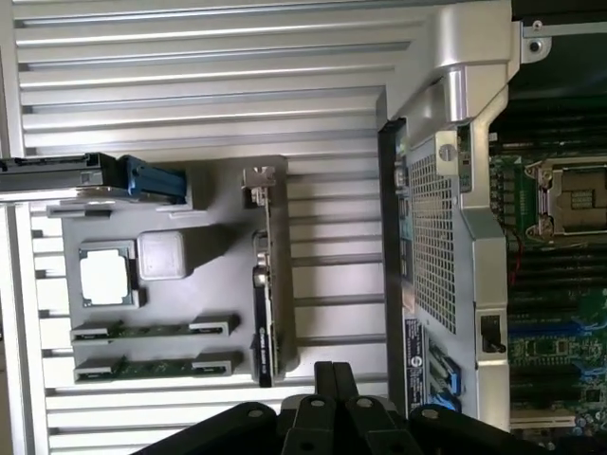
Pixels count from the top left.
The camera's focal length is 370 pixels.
Straight-line distance, the spot at 249,363 to the ram at 151,329: 0.099 m.
In camera coordinates, the ram at 151,329 has a depth of 0.350 m.
Going straight from the grey fixture tray at 218,276 to the square silver processor at 105,282 covers 0.104 m.
The depth of the taller green card at 269,283 is 0.283 m.
